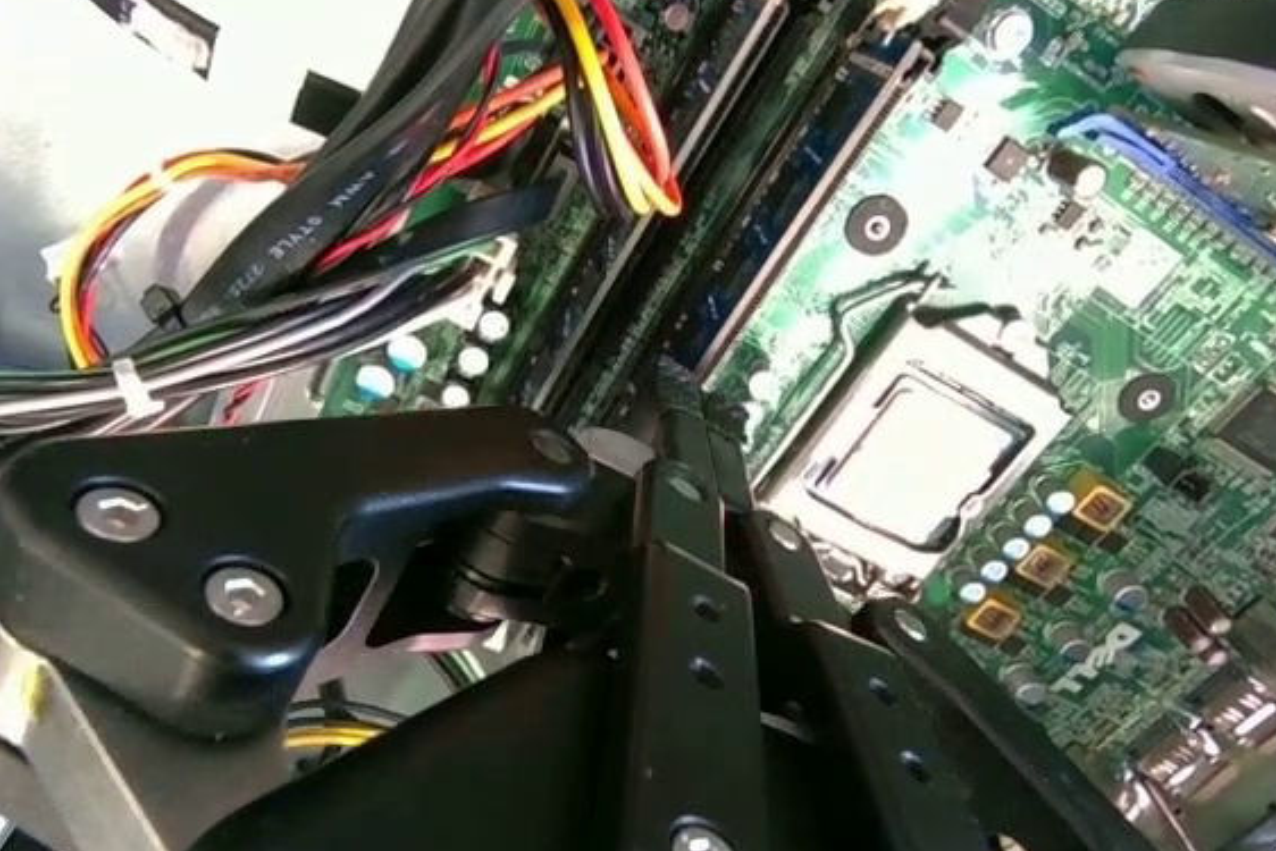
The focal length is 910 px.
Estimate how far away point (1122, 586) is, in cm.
21.7
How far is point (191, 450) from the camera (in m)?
0.08
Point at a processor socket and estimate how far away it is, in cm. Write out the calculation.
Location: (936, 423)
Edge pixels: (831, 540), (999, 352)
Size in pixels = √((999 - 831)² + (540 - 352)²) = 252 px
Physical size ≈ 5.4 cm
Depth = focal length · physical size / size in pixels = 910 · 5.4 / 252 = 19.5 cm
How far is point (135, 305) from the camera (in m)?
0.20
